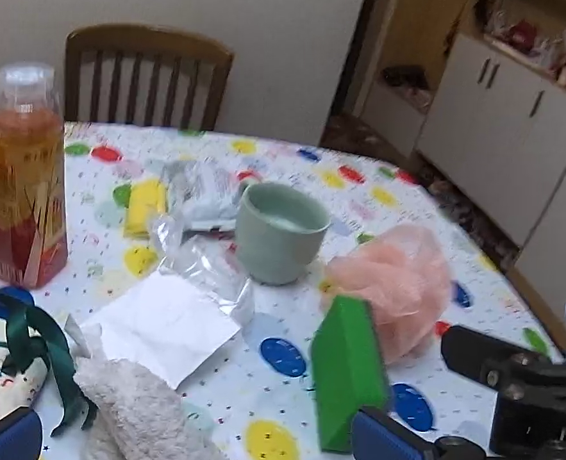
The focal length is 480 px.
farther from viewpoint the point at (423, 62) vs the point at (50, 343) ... point at (423, 62)
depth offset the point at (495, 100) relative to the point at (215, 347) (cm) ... 199.5
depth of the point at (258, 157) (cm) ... 72.1
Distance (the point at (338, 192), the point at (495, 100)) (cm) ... 207.5
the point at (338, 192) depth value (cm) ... 70.5
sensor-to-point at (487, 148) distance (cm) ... 243.2
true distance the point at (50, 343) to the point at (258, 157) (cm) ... 47.8
